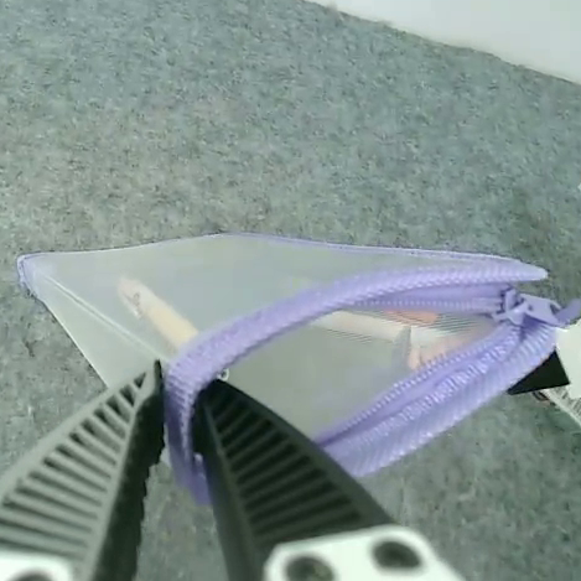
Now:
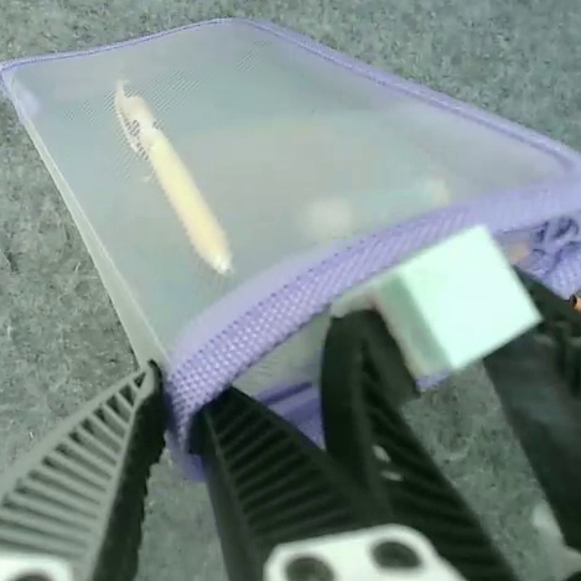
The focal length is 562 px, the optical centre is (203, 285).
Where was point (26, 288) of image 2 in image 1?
[43, 371]
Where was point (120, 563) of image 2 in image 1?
on the gripper
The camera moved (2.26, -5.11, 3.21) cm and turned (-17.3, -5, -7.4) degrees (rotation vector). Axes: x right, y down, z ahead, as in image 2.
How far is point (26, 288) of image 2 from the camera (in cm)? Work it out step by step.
Match in image 1: (43, 371)
Lens distortion: small
Corrected for the turn = (43, 371) rotated by (17.3, 5, 7.4) degrees = (96, 182)
Parallax in y = 182 − 288 = -106 px
Pixels from centre = 182 − 285 = -103 px
Depth = (focal length × move down − pixels from centre × move ahead) / parallax = (562 × (-5.11) − (-103) × 3.21) / (-106) = (-2871.82 − (-330.63)) / (-106) = -2541.19 / (-106) = 24.0 cm
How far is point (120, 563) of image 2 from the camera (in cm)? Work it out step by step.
Match in image 1: it moves with the camera, so can't triangulate
Estimated depth ≈ 9.0 cm
